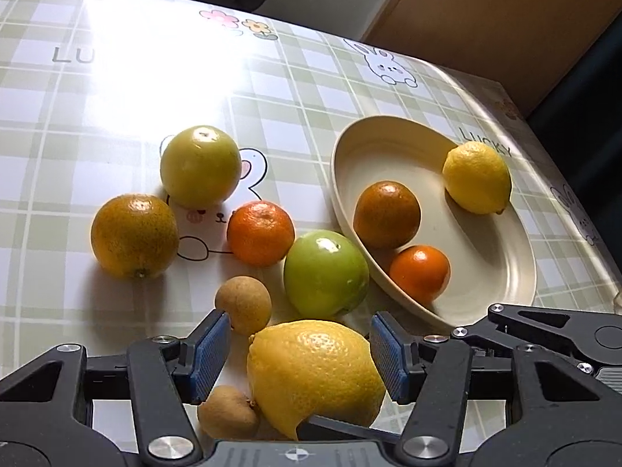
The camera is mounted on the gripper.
Prompt: Tap the green apple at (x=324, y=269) on its right side, camera view. Does the green apple end up closer or farther, relative to the yellow-green fruit at (x=475, y=172)?
Response: Farther

Prompt: If the camera photo were rotated 180 degrees, which side of the yellow-green fruit at (x=475, y=172) would the tangerine at (x=260, y=230) appear on: right or left?
Response: Right

Prompt: If the yellow-green fruit at (x=475, y=172) and the green apple were towed in a line straight toward the camera, would the green apple be in front?
Response: Yes

Prompt: Would the yellow-green fruit at (x=475, y=172) need a longer hook than the green apple to pull it in to the camera?
Response: Yes

Prompt: Does the left half of the photo contain less or more of the cream plate at (x=491, y=256) than the right half?
Response: Less

